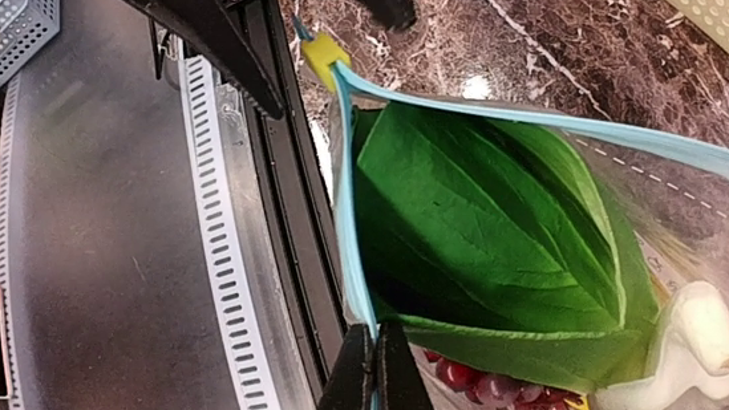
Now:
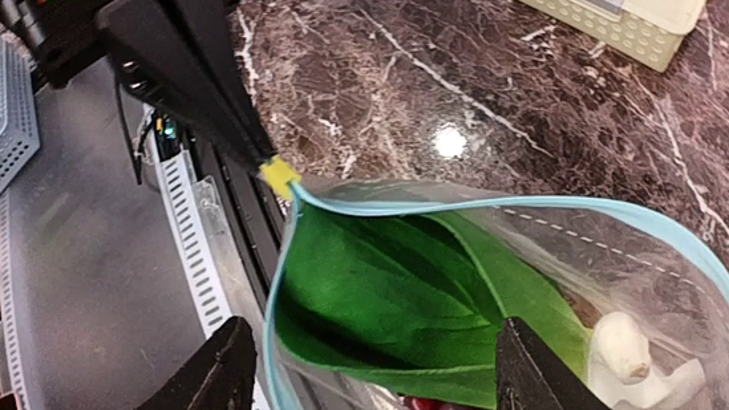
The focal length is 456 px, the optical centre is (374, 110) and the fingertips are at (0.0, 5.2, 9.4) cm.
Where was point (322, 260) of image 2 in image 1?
[400, 183]
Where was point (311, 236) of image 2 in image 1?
[390, 150]
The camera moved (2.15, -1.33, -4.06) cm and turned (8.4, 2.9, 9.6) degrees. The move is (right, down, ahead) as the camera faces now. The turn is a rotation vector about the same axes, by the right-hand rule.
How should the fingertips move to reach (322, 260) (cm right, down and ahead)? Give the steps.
Match in image 1: (400, 183)
Lens distortion: small
Corrected for the turn = (400, 183) rotated by (-8.4, -2.9, -9.6) degrees = (395, 250)
Parallax in x = 395 − 322 = 73 px
Pixels from centre = 395 − 374 = 21 px
Depth = (focal length × move right − pixels from centre × move ahead) ÷ parallax = (456 × 2.15 − 21 × (-4.06)) ÷ 73 = (980.4 − (-85.26)) ÷ 73 = 1065.66 ÷ 73 = 14.6 cm
Right of the camera ≈ -1.8 cm
Down from the camera ≈ 5.0 cm
From the fingertips = (right, down, depth) − fingertips = (-1.8, 5.0, 14.6) − (0.0, 5.2, 9.4) = (-1.8, -0.2, 5.2) cm
Between the fingers? no
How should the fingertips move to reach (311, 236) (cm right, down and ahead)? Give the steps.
Match in image 1: (390, 150)
Lens distortion: small
Corrected for the turn = (390, 150) rotated by (-8.4, -2.9, -9.6) degrees = (379, 217)
Parallax in x = 379 − 311 = 68 px
Pixels from centre = 379 − 374 = 5 px
Depth = (focal length × move right − pixels from centre × move ahead) ÷ parallax = (456 × 2.15 − 5 × (-4.06)) ÷ 68 = (980.4 − (-20.3)) ÷ 68 = 1000.7 ÷ 68 = 14.7 cm
Right of the camera ≈ -2.1 cm
Down from the camera ≈ 4.2 cm
From the fingertips = (right, down, depth) − fingertips = (-2.1, 4.2, 14.7) − (0.0, 5.2, 9.4) = (-2.1, -1.0, 5.3) cm
Between the fingers? no
